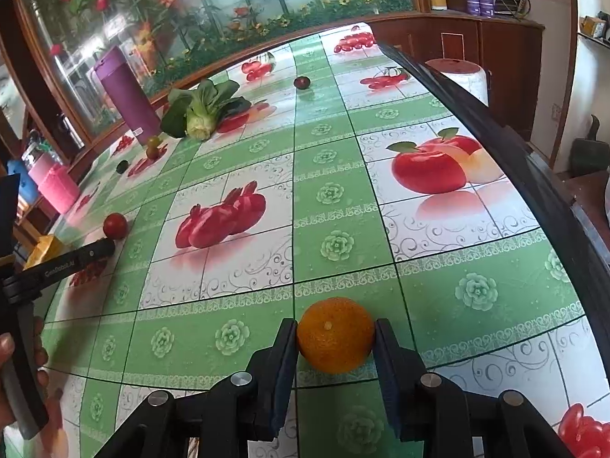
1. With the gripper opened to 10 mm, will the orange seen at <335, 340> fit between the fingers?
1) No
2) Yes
1)
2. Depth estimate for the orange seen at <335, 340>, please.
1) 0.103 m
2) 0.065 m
1)
